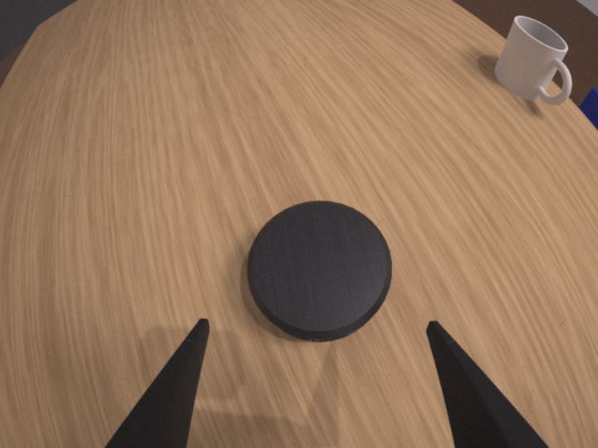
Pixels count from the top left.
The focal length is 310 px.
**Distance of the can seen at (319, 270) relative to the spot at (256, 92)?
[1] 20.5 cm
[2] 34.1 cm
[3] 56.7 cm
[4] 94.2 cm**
[1]

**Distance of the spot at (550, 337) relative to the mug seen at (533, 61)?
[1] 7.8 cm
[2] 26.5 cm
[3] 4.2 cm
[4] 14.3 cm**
[2]

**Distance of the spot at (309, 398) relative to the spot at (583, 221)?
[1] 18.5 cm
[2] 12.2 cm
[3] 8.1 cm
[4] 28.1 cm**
[4]

